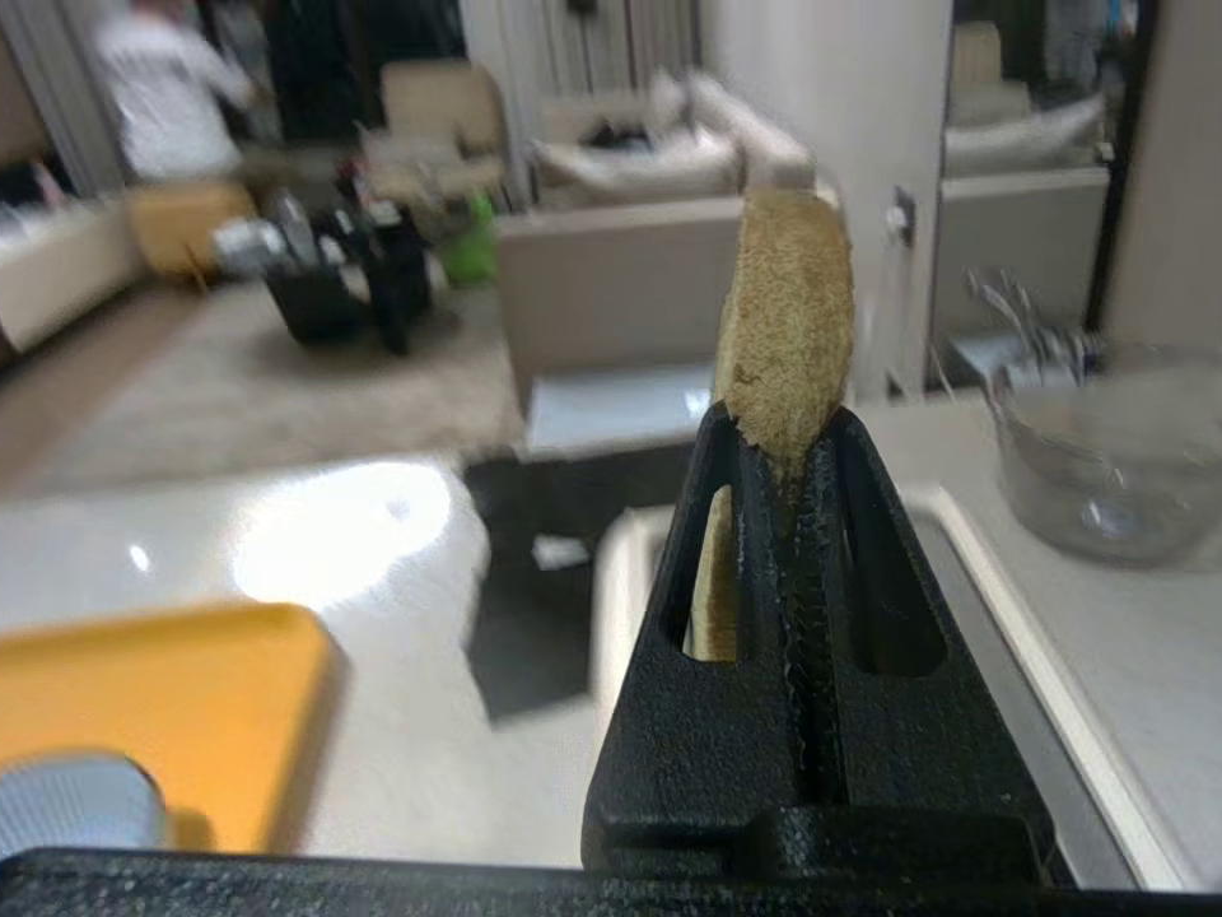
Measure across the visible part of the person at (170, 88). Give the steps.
True span ≈ 48.5 cm
Endpoints: (115, 106), (240, 67)
Span in pixels = √((240 − 115)² + (106 − 67)²) = 131 px
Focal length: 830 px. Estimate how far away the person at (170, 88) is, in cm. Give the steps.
Distance = focal length × true span / span in pixels = 830 × 48.5 / 131 = 307.3 cm
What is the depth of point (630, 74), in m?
3.98
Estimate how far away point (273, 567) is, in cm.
53.0
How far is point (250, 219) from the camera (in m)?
3.43
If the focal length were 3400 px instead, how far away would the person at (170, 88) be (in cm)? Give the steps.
Distance = focal length × true span / span in pixels = 3400 × 48.5 / 131 = 1258.8 cm
